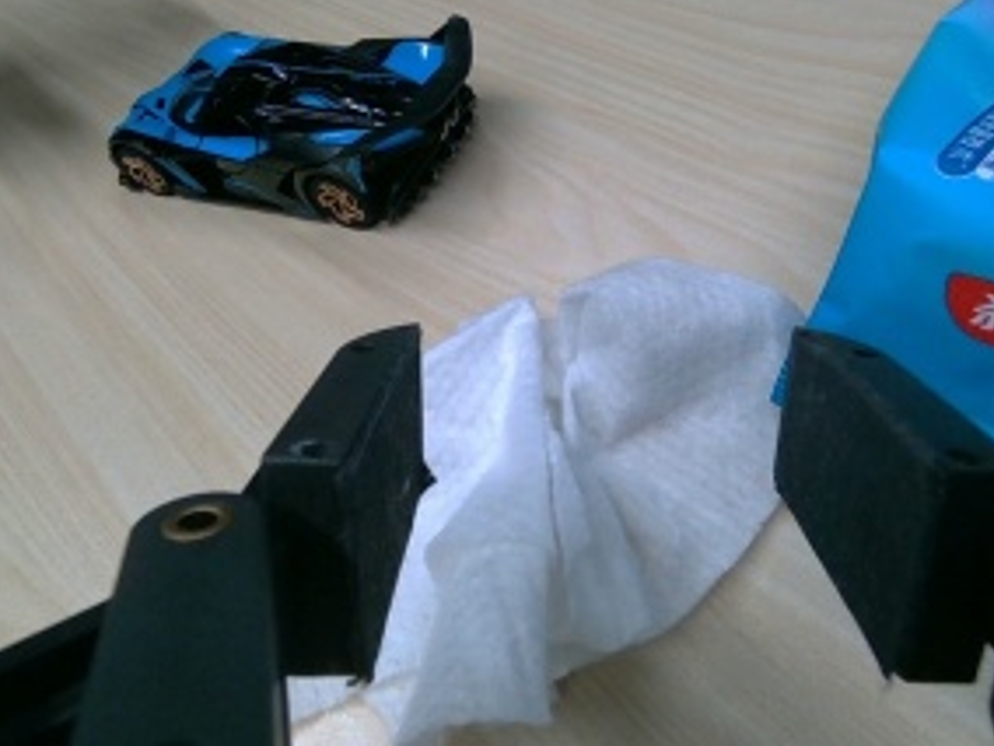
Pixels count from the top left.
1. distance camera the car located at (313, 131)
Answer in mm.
234 mm
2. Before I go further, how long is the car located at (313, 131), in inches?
5.1 in
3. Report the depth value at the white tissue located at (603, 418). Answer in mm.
174 mm
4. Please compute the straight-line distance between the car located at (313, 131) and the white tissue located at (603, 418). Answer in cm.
13.1 cm
